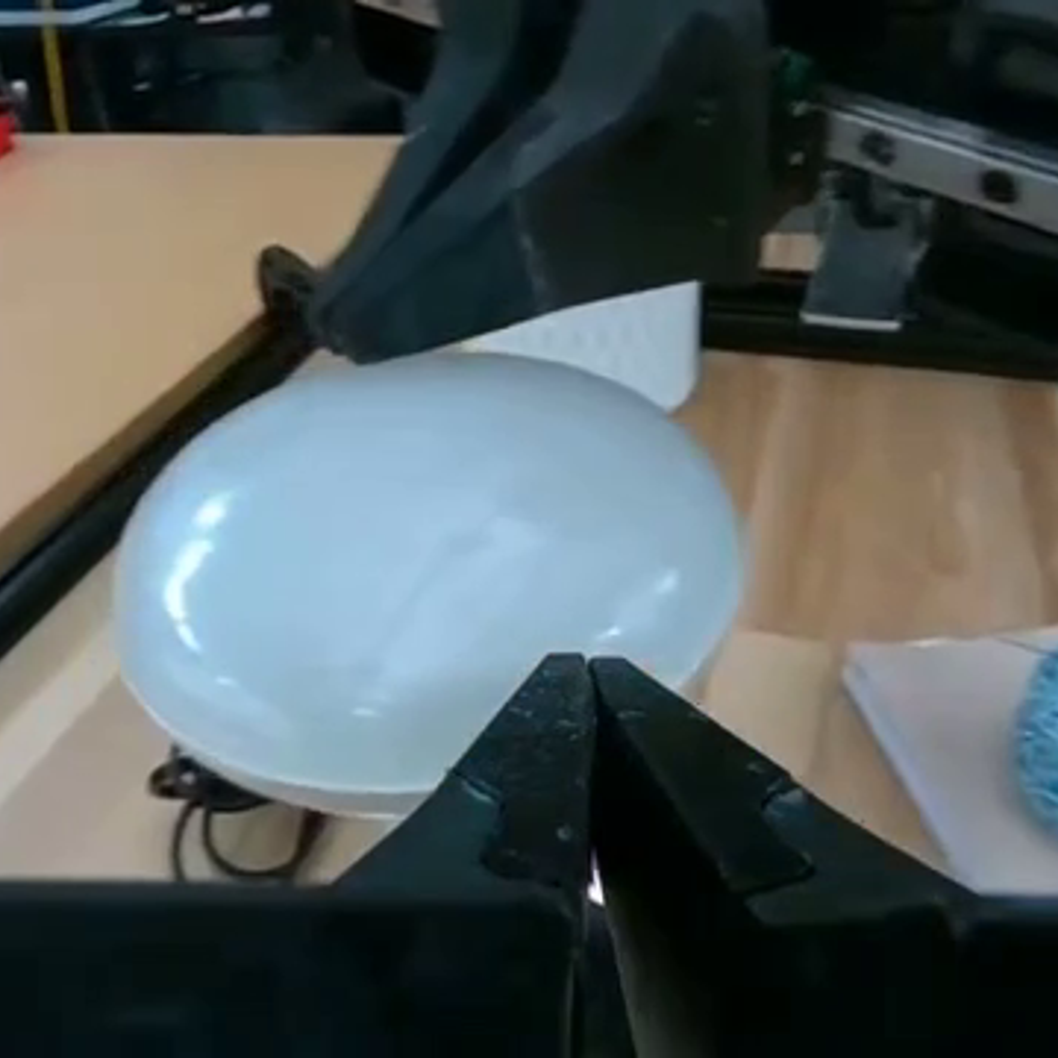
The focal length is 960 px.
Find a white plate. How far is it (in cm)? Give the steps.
Position in the image: (445, 515)
Edges: (136, 694), (689, 441)
Size in pixels = √((689 - 136)² + (694 - 441)²) = 608 px
Actual size ≈ 9.9 cm
Depth = focal length × actual size / size in pixels = 960 × 9.9 / 608 = 15.6 cm
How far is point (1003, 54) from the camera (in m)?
0.136
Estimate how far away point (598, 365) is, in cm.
44.3
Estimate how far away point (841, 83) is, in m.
0.154
